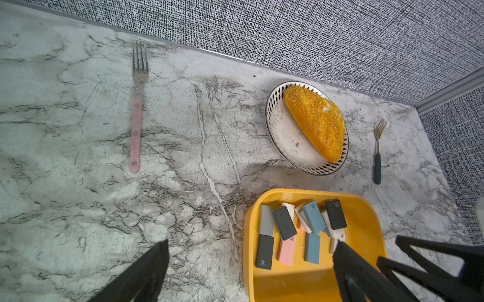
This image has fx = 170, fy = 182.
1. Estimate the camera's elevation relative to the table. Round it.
The camera is at 28 cm.
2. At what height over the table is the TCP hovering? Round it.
The drop is 18 cm.
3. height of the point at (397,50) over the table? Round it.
It's 11 cm up.
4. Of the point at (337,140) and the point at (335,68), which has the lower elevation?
It's the point at (335,68).
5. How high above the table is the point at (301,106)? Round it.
It's 6 cm up.
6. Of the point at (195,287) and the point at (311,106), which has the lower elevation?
It's the point at (195,287).
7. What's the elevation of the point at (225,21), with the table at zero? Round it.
Its height is 4 cm.
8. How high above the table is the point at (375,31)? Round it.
It's 12 cm up.
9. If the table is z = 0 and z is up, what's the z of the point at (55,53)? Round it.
It's 0 cm up.
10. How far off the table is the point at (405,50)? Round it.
Its height is 11 cm.
